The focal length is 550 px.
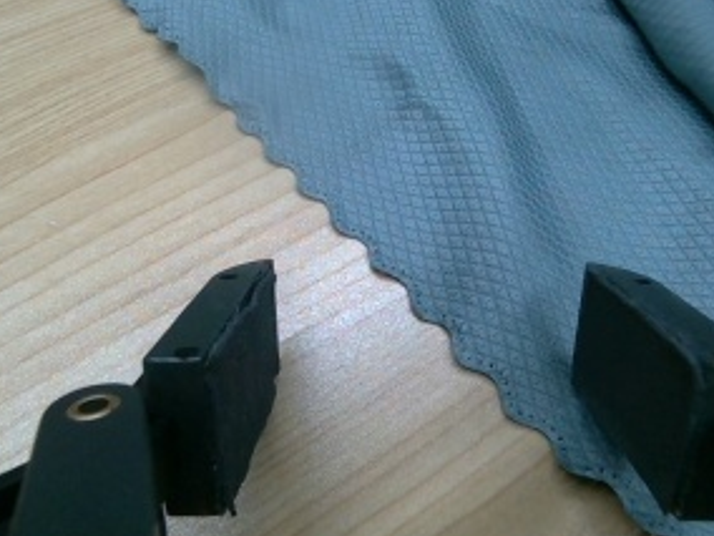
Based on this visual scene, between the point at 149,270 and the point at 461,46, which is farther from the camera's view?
the point at 461,46

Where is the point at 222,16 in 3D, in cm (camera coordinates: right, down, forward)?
(-4.0, -7.5, 16.4)

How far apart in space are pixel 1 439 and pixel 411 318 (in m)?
0.08

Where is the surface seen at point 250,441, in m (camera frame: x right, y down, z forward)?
(-0.015, 0.025, 0.079)

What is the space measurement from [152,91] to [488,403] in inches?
4.66

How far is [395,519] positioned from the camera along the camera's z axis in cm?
9.3

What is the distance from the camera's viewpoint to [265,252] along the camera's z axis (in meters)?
0.12

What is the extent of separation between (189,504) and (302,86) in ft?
0.37

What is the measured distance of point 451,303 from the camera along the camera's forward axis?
0.11 metres

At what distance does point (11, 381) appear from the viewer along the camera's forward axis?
0.11 meters

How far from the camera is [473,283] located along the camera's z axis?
11.6cm

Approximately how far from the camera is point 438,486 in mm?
96

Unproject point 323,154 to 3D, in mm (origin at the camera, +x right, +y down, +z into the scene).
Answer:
(-8, -28, 136)

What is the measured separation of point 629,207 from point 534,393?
44 millimetres

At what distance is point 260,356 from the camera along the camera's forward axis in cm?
8.5

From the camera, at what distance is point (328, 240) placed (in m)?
0.12

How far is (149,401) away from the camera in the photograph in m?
0.07

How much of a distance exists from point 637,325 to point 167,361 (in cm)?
6.2

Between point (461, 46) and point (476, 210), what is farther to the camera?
point (461, 46)

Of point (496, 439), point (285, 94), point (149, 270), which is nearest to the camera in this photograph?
point (496, 439)

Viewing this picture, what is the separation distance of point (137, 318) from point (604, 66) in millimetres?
138

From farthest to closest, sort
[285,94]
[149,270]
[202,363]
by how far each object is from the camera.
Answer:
[285,94]
[149,270]
[202,363]

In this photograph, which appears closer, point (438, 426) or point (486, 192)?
point (438, 426)
